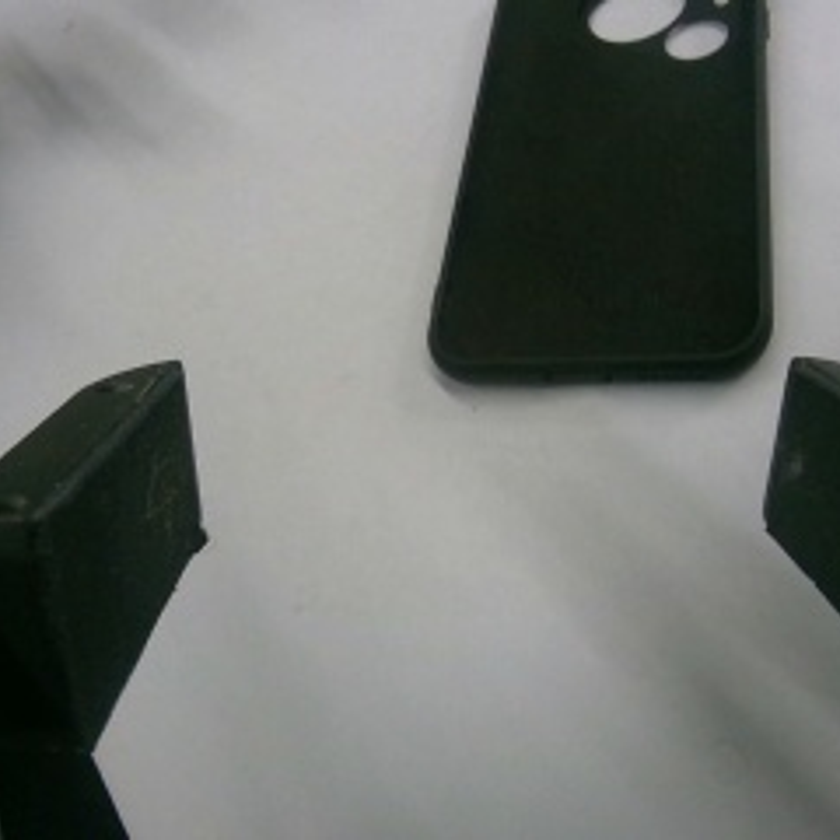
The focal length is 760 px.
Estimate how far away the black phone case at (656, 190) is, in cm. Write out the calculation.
Real size: about 7.9 cm
Endpoints: (460, 190), (764, 190)
Size in the image = 764 - 460 = 304 px
Distance = focal length * real size / size in the image = 760 * 7.9 / 304 = 19.8 cm
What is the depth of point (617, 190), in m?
0.196
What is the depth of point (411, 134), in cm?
24.0
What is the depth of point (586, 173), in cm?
20.3
